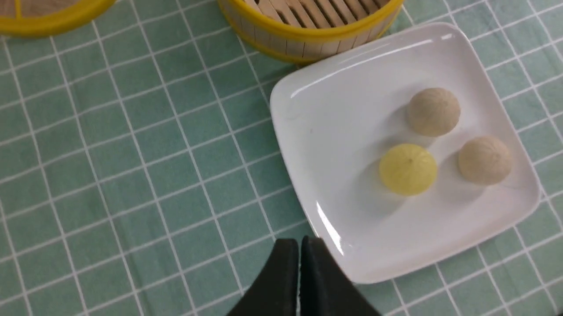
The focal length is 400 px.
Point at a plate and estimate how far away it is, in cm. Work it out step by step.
Position in the image: (388, 233)
Endpoints: (357, 48), (447, 256)
Size in the image = sqrt((447 - 357)^2 + (256 - 48)^2) = 227 px
Real size ≈ 24.0 cm
Distance = focal length * real size / size in the image = 400 * 24.0 / 227 = 42.3 cm
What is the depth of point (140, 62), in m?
0.444
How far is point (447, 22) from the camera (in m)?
0.482
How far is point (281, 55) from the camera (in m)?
0.438
